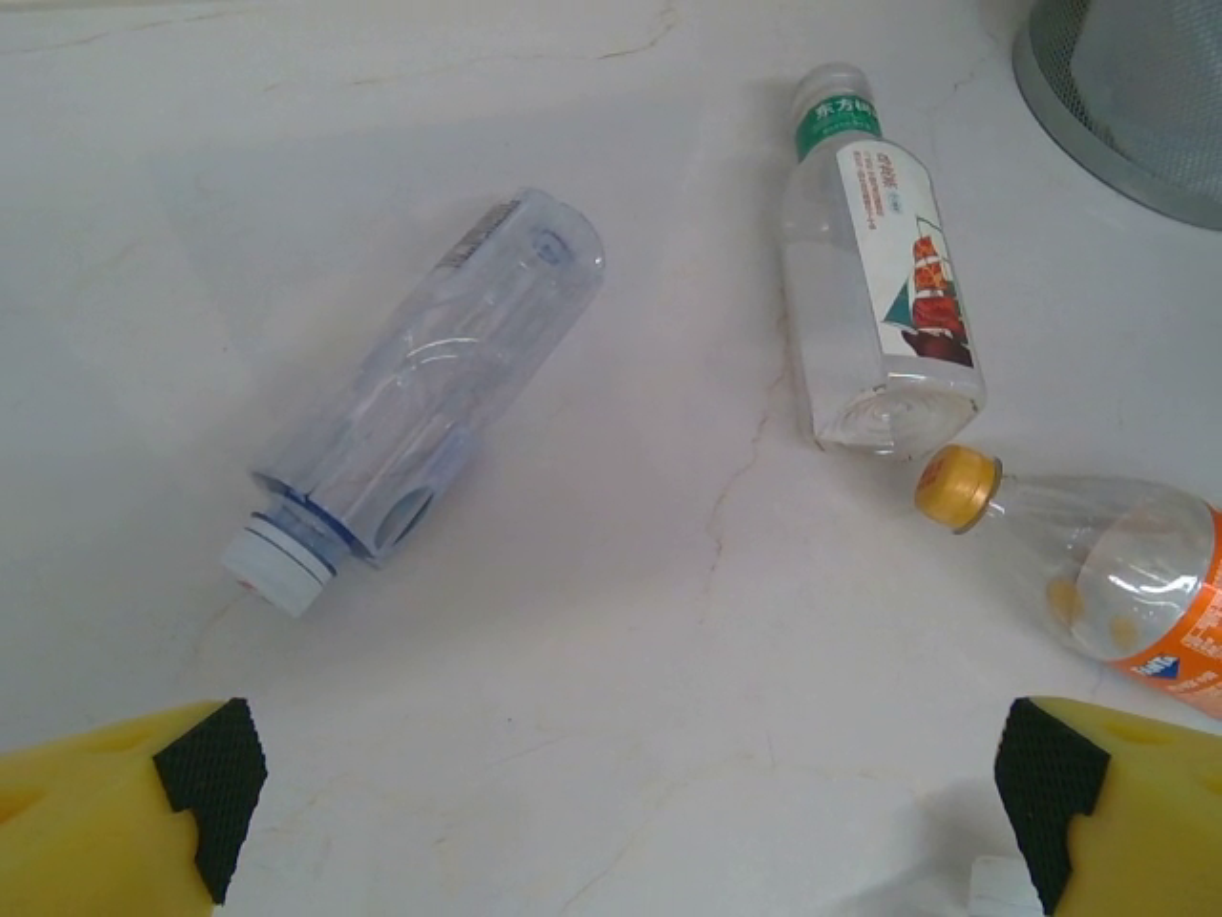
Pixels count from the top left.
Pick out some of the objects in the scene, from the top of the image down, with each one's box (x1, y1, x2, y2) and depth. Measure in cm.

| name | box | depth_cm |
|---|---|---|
| metal mesh basket | [1014, 0, 1222, 229] | 39.6 |
| clear plastic bottle | [783, 63, 985, 458] | 26.7 |
| clear plastic bottle | [223, 189, 603, 615] | 23.9 |
| clear plastic bottle | [916, 445, 1222, 718] | 26.2 |
| white plastic object | [221, 516, 334, 617] | 22.7 |

